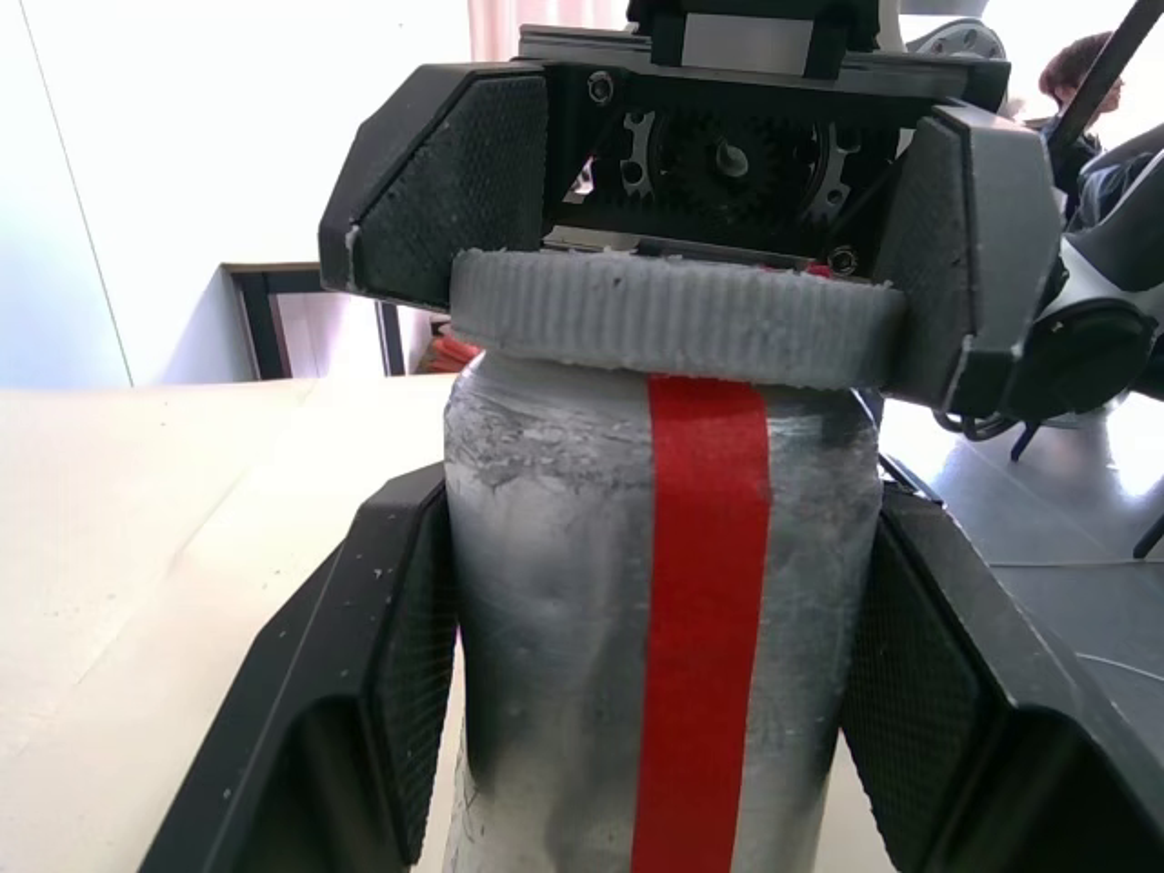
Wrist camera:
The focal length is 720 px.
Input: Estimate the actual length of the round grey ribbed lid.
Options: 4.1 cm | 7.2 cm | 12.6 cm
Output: 4.1 cm
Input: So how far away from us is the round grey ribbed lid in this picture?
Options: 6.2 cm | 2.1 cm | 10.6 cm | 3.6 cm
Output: 6.2 cm
